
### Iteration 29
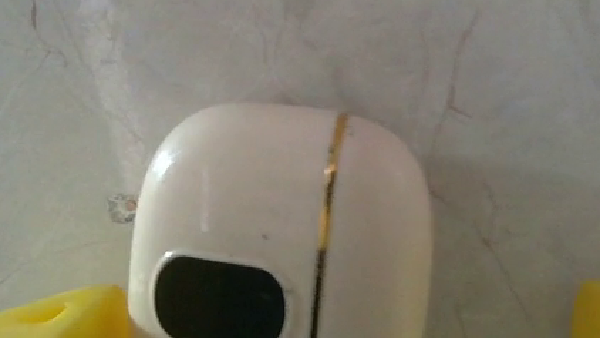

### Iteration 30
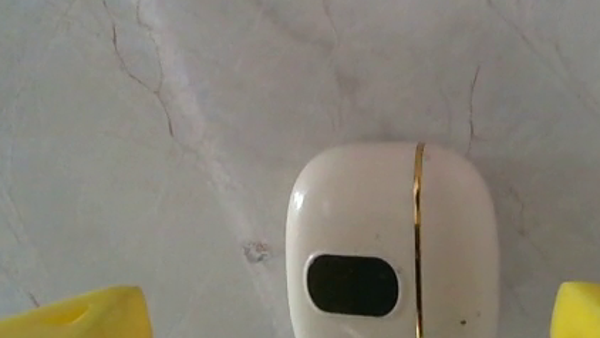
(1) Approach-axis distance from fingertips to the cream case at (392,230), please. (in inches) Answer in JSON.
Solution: {"value_in": 0.8}
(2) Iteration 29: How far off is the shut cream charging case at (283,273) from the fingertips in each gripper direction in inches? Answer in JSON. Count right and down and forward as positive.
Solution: {"right_in": -0.4, "down_in": -0.8, "forward_in": -0.4}
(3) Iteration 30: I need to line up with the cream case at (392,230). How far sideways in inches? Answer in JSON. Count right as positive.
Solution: {"right_in": 0.4}
